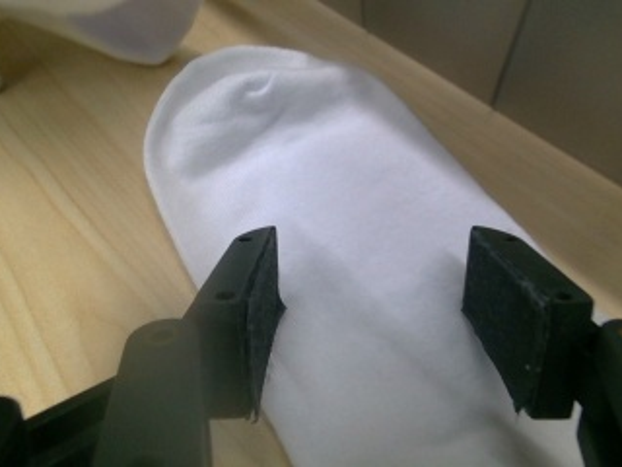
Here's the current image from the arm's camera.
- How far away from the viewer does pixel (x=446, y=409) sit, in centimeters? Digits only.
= 9.6
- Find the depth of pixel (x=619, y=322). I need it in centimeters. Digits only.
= 6.2
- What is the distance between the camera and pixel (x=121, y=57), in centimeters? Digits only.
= 15.6
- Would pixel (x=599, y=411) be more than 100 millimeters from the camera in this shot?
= No
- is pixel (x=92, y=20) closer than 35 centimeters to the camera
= Yes
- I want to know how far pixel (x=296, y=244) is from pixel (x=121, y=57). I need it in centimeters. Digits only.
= 10.0
